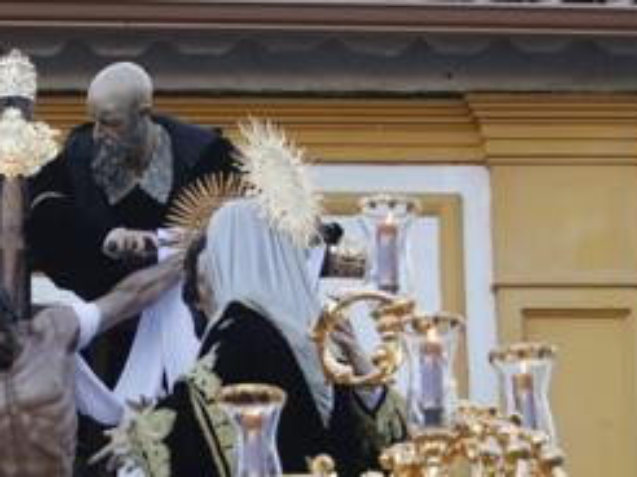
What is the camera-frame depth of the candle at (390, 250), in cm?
1185.2
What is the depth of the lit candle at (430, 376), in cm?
1152.3
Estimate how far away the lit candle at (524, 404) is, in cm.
1173.4
